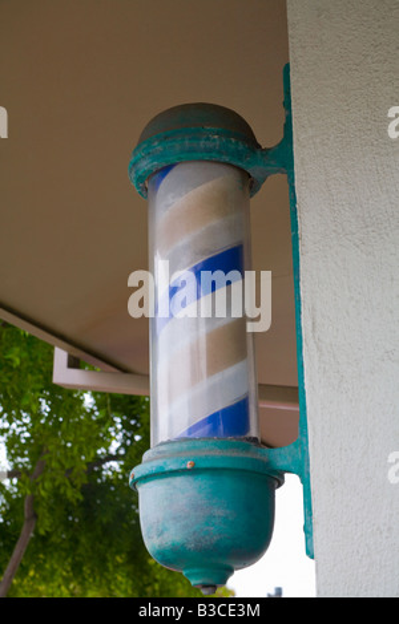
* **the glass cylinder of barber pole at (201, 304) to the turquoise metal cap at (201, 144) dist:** 0.24 m
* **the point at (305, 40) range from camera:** 1.87 m
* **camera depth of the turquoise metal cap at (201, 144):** 2.00 m
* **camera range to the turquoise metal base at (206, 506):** 1.85 m
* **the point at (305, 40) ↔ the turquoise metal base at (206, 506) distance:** 0.65 m
